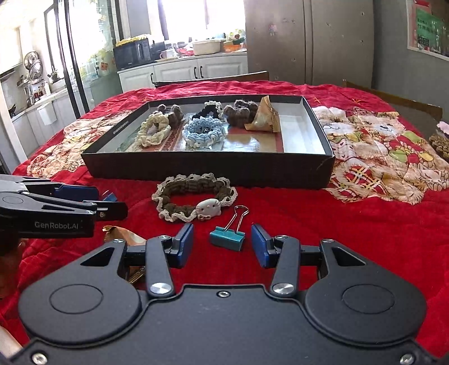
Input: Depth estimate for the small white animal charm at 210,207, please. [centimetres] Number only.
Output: 18.7
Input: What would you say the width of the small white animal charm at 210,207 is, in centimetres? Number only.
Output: 2.3
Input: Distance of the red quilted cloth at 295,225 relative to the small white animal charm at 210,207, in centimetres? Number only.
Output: 7.8
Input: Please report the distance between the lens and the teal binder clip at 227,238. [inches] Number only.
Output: 6.2
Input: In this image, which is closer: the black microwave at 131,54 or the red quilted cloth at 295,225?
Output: red quilted cloth
